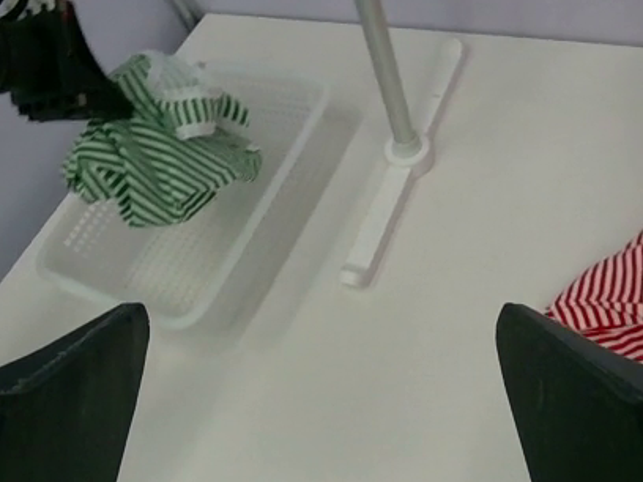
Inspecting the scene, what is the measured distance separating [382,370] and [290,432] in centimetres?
11.0

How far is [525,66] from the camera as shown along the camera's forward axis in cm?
76.6

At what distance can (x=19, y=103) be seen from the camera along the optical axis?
518 millimetres

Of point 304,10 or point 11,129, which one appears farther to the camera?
point 304,10

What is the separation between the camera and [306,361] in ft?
2.137

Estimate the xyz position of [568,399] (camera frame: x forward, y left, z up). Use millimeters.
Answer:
(107, -43, -28)

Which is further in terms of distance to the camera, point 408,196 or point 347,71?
point 347,71

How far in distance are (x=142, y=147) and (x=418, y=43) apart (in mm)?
444

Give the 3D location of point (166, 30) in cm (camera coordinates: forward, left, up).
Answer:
(107.2, 27.0, 36.7)

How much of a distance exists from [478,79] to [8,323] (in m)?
0.700

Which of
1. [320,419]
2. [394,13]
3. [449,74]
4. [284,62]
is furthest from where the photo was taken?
[284,62]

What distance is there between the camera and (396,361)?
0.617 m

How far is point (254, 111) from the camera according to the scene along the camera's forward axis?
2.685 feet

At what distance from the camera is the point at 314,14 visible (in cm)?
95.5

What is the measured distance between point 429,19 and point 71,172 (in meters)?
0.524

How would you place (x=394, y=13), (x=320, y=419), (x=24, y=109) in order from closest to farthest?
1. (x=24, y=109)
2. (x=320, y=419)
3. (x=394, y=13)

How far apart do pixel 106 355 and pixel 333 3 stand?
878mm

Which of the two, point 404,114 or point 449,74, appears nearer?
point 404,114

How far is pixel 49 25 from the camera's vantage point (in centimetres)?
50.1

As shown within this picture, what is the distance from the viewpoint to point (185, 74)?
607mm

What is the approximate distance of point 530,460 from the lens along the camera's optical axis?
12.8 cm

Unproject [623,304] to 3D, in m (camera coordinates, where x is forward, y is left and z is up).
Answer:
(0.533, -0.263, -0.056)

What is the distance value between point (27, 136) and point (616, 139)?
31.36 inches
